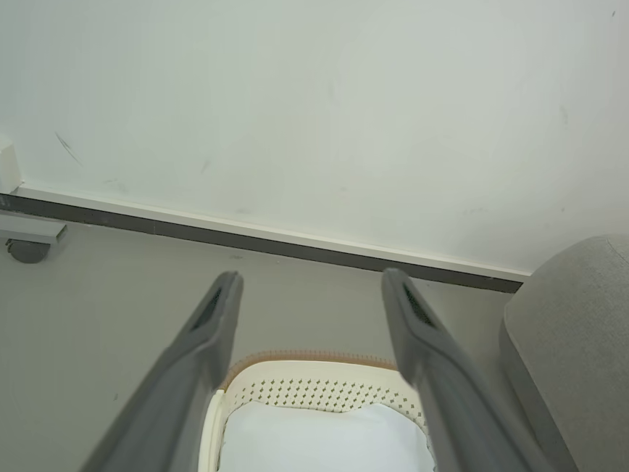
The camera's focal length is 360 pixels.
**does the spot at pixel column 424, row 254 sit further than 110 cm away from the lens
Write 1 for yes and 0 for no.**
0

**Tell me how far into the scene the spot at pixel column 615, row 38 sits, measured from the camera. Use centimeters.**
58.5

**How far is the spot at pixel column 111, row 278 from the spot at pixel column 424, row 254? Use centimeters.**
67.9

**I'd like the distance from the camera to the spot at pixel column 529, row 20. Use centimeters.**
57.0

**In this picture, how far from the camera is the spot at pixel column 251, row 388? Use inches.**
17.7

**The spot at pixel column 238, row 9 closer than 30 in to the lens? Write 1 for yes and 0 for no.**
1

